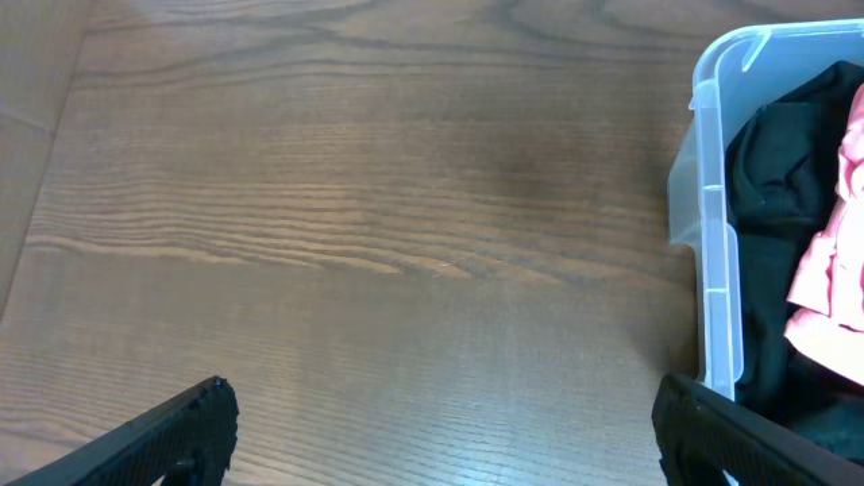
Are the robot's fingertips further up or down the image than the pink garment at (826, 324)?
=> The robot's fingertips are further down in the image.
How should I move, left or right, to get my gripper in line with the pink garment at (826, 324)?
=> Right, that's it.
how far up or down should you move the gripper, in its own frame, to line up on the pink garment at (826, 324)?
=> Move 6.6 centimetres down.
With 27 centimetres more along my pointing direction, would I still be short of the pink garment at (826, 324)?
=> No
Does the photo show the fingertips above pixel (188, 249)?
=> No.
